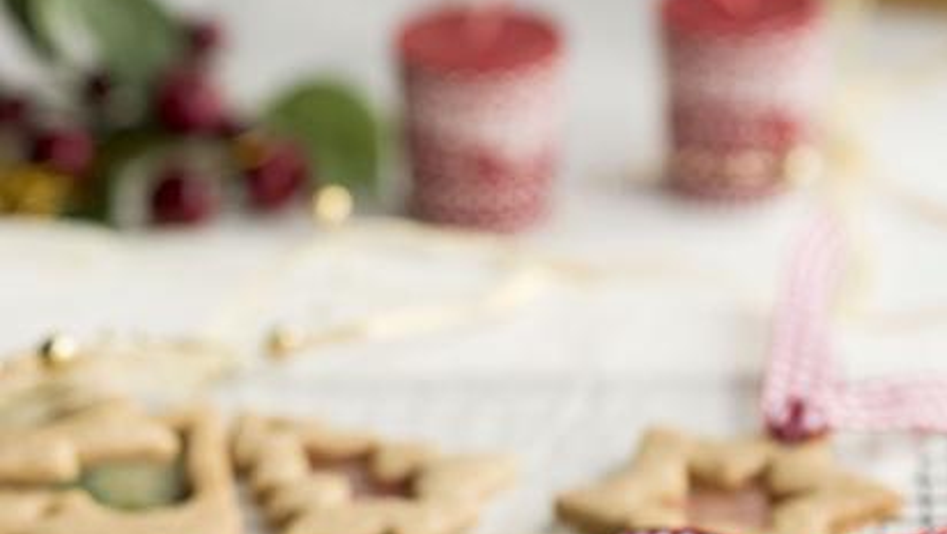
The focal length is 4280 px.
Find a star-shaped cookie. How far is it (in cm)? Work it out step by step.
Location: (732, 493)
Edge pixels: (566, 493), (897, 498)
Apparent span = sqrt((897 - 566)**2 + (498 - 493)**2) = 331 px
True span ~ 7.7 cm
Distance from the camera = focal length * true span / apparent span = 4280 * 7.7 / 331 = 99.6 cm
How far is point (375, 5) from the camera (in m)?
1.282
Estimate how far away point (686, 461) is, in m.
0.997
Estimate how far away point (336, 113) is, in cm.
117.1
